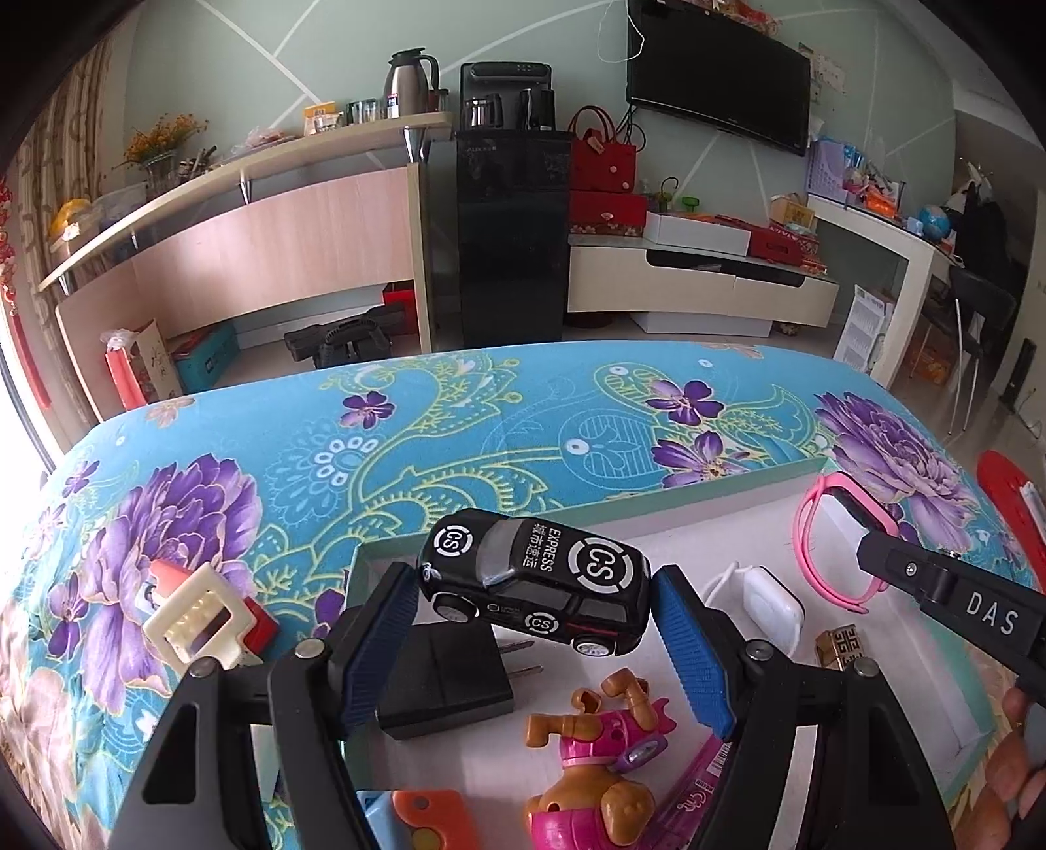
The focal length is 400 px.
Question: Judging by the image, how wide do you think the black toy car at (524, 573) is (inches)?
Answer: 1.3 in

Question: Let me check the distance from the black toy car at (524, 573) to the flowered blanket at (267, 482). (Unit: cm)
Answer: 22.3 cm

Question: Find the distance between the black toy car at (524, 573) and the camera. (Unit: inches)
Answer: 4.0 in

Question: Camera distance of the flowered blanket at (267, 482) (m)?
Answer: 0.233 m

